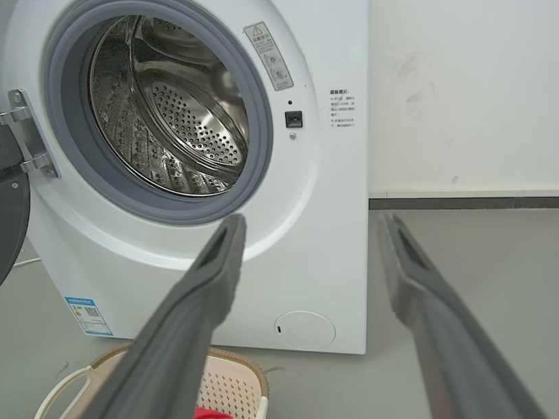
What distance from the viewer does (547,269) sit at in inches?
30.83

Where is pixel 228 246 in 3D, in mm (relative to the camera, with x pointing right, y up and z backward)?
(-15, -11, -98)

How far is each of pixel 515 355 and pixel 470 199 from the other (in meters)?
0.55

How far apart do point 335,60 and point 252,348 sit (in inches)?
22.90

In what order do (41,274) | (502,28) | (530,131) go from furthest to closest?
(41,274)
(530,131)
(502,28)

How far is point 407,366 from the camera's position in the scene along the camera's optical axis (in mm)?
627

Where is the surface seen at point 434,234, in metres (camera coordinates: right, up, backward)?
(0.460, -0.073, -0.969)

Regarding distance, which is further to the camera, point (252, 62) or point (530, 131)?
point (530, 131)

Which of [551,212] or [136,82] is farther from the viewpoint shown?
[551,212]

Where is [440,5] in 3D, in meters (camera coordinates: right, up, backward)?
(0.406, 0.521, -0.809)

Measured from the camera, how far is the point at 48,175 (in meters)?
0.57

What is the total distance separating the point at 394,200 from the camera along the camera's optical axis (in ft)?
3.58

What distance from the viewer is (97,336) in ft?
2.50

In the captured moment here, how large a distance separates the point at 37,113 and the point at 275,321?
51.2 cm

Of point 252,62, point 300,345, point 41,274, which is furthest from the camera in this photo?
point 41,274

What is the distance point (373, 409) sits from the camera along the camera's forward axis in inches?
22.48

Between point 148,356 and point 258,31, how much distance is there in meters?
0.41

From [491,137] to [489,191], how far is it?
170 mm

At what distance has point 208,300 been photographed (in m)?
0.08

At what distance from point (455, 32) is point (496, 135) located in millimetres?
320

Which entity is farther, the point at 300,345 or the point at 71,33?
the point at 300,345

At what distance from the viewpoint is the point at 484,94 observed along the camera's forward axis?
886mm

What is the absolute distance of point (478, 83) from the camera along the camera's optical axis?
0.88 meters
